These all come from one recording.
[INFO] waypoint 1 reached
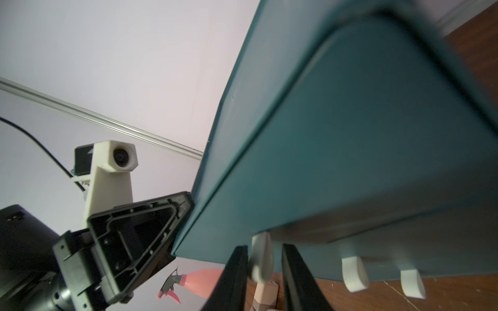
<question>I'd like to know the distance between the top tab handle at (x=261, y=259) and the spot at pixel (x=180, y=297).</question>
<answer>78.2 centimeters</answer>
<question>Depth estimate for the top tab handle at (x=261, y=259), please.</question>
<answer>8.6 centimeters</answer>
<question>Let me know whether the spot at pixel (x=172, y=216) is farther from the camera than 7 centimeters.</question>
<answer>yes</answer>
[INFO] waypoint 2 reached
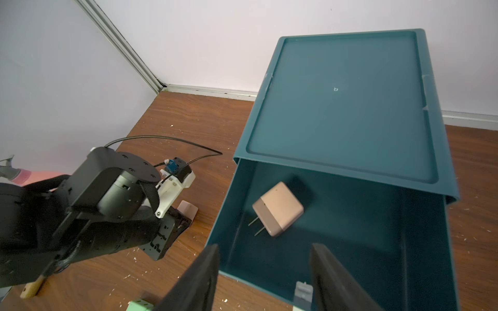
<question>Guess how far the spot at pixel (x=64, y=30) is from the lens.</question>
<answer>48.2 centimeters</answer>
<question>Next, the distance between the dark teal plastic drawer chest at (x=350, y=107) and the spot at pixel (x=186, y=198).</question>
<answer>40.1 centimeters</answer>
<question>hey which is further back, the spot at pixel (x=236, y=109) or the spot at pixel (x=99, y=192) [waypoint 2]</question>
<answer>the spot at pixel (x=236, y=109)</answer>
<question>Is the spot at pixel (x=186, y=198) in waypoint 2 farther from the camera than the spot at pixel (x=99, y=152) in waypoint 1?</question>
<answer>yes</answer>
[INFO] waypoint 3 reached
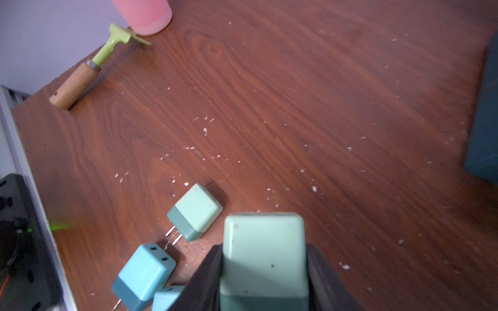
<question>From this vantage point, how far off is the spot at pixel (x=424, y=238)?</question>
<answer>18.4 centimeters</answer>
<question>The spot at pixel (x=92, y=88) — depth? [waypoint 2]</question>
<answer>55.5 centimeters</answer>
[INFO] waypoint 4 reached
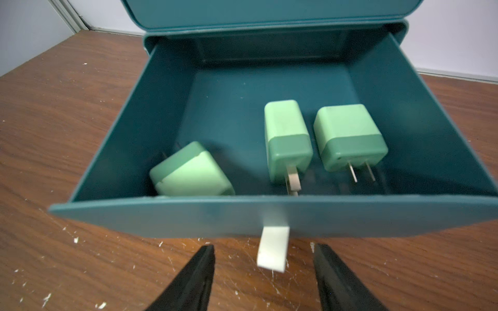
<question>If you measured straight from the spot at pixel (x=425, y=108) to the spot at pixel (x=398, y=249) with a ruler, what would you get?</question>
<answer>14.8 centimeters</answer>
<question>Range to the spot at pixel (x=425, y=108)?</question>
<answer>10.8 centimeters</answer>
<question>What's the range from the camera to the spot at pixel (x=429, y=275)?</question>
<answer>17.0 centimeters</answer>
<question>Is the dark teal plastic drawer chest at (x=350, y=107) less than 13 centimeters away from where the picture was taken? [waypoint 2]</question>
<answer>no</answer>
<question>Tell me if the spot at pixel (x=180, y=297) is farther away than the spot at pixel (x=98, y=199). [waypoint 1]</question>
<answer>yes</answer>
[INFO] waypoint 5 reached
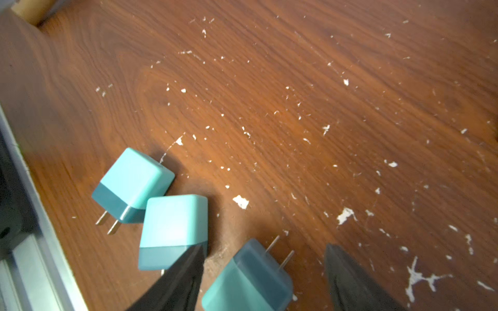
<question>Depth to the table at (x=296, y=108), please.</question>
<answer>16.8 centimeters</answer>
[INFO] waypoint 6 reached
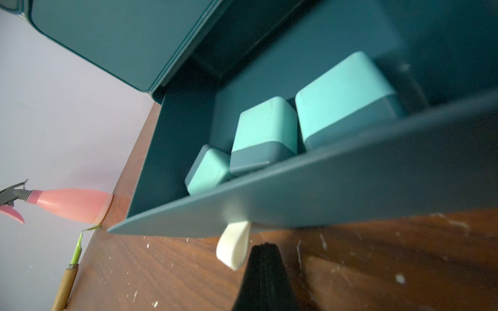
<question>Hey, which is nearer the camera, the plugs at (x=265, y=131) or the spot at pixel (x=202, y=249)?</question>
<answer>the plugs at (x=265, y=131)</answer>
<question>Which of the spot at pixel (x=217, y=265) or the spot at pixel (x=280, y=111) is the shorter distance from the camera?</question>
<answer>the spot at pixel (x=280, y=111)</answer>
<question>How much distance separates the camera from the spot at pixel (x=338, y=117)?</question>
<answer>7.2 centimeters</answer>
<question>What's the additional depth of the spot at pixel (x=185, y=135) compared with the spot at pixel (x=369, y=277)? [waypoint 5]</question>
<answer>10.6 centimeters</answer>
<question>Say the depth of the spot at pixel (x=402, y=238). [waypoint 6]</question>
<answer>7.0 centimeters</answer>
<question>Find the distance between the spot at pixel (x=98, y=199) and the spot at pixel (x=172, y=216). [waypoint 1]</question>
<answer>9.1 centimeters</answer>
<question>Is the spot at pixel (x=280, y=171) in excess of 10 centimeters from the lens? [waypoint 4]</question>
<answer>yes</answer>
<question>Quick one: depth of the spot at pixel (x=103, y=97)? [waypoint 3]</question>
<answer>31.7 centimeters</answer>
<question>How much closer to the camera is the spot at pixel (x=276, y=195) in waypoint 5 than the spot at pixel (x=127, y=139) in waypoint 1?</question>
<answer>57.1 centimeters</answer>
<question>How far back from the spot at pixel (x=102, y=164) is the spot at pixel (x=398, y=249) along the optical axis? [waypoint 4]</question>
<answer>8.7 centimeters</answer>
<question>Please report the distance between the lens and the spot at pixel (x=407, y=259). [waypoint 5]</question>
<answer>12.3 centimeters</answer>
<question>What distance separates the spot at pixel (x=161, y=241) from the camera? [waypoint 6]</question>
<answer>21.0 centimeters</answer>
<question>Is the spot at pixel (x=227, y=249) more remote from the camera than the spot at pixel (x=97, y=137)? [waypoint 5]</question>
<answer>no</answer>
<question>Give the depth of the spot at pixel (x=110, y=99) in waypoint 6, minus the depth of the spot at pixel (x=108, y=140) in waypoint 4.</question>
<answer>52.6 centimeters</answer>
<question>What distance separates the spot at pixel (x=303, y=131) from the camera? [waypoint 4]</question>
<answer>12.0 centimeters</answer>
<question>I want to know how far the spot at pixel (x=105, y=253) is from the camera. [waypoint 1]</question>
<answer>13.6 centimeters</answer>
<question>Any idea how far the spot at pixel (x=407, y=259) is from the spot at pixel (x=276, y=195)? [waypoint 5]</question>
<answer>9.9 centimeters</answer>
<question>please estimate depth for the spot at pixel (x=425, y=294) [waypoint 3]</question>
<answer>16.9 centimeters</answer>
